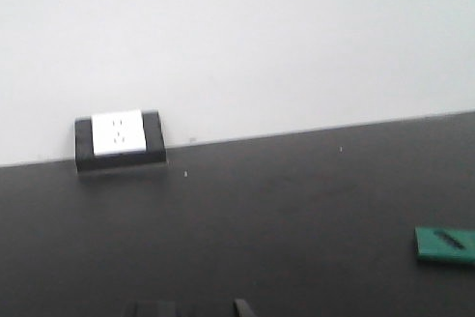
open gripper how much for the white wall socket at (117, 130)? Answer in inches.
3.2 in
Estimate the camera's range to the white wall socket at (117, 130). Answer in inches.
30.3 in
